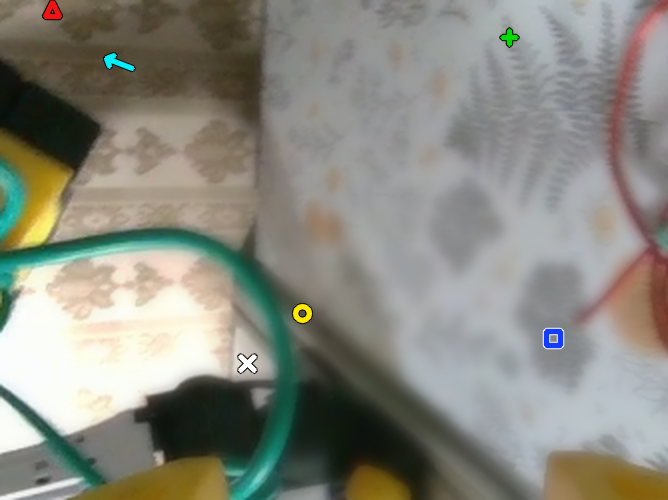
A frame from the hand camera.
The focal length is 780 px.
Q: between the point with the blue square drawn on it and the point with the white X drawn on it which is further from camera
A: The point with the white X drawn on it
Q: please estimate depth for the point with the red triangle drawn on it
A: 72.5 centimetres
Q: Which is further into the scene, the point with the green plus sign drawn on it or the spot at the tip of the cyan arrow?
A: The spot at the tip of the cyan arrow
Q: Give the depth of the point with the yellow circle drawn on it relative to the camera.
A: 68.3 centimetres
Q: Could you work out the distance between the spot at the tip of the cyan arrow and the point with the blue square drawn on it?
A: 55.2 centimetres
